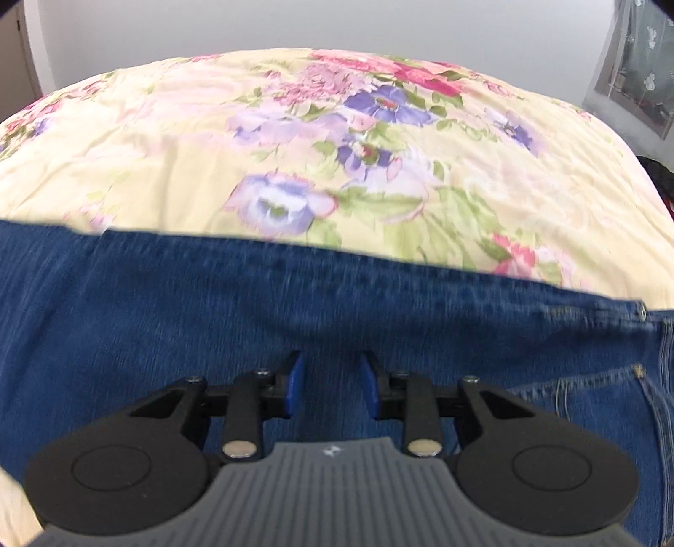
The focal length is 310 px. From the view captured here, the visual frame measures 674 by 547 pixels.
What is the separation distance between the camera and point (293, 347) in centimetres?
16.1

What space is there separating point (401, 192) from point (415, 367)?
136mm

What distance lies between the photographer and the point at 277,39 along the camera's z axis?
1.045 m

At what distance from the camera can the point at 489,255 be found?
0.655ft

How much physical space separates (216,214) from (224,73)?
1.202 ft

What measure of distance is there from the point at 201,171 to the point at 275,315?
15.7cm

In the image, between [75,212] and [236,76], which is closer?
[75,212]

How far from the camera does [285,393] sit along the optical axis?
0.292ft

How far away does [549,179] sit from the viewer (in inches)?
10.65

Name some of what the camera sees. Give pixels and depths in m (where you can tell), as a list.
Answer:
- pants (211, 303): 0.172 m
- pale yellow bedspread (168, 147): 0.268 m
- window (640, 67)

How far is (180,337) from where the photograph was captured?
159 mm

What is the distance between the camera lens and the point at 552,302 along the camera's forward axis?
0.171 meters

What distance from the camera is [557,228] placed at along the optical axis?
22.1cm

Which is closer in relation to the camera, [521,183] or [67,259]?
[67,259]

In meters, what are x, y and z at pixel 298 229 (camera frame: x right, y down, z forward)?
(-0.024, -0.036, 0.207)

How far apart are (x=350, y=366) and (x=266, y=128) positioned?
0.821 ft

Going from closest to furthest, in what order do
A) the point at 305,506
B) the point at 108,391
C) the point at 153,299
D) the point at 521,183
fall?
the point at 305,506 < the point at 108,391 < the point at 153,299 < the point at 521,183

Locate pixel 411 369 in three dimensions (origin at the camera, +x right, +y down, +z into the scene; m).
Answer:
(0.039, 0.044, 0.156)
